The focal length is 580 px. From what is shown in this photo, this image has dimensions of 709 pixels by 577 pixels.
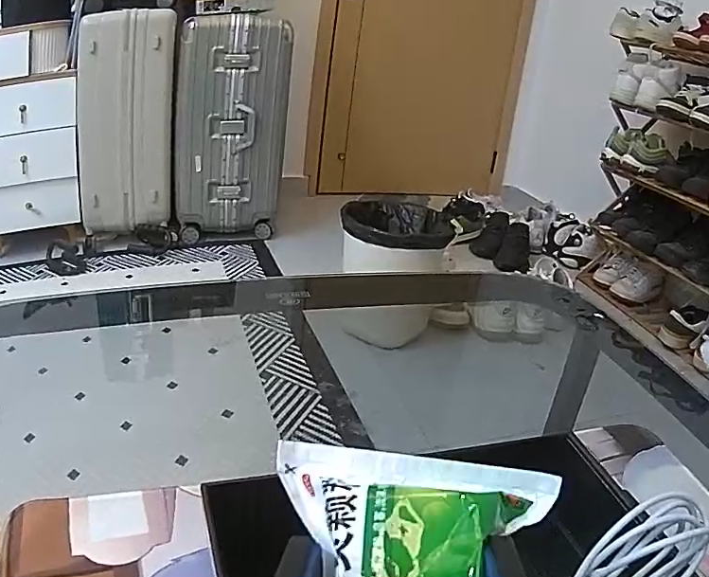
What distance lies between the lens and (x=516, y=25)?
2377 millimetres

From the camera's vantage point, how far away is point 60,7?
148.4 centimetres

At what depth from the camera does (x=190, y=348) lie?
1.574 feet

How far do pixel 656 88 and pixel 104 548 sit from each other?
1.72m

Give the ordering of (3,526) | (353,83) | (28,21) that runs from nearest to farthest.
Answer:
(3,526) < (28,21) < (353,83)

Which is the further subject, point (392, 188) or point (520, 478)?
point (392, 188)

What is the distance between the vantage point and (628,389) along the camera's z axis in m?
0.49

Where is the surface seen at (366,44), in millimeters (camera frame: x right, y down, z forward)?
(33, -1010, 2245)

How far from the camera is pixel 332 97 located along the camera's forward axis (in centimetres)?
231.0

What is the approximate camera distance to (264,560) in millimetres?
233

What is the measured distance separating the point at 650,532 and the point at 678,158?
1.69 m

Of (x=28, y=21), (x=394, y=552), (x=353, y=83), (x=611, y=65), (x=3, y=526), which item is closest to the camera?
(x=394, y=552)

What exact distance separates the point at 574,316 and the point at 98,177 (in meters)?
1.54

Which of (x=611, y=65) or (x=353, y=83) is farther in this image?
(x=353, y=83)

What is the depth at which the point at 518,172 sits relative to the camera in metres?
2.61

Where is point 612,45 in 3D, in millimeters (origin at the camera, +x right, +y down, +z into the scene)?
(955, -984, 1964)

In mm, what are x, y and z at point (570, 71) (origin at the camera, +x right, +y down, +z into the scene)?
(869, -947, 2217)

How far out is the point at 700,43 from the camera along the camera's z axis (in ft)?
4.23

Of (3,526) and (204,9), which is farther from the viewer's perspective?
(204,9)

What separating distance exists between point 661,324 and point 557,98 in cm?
118.0

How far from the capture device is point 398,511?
0.382 feet

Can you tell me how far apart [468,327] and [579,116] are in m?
1.97

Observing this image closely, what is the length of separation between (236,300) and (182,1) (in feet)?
4.79
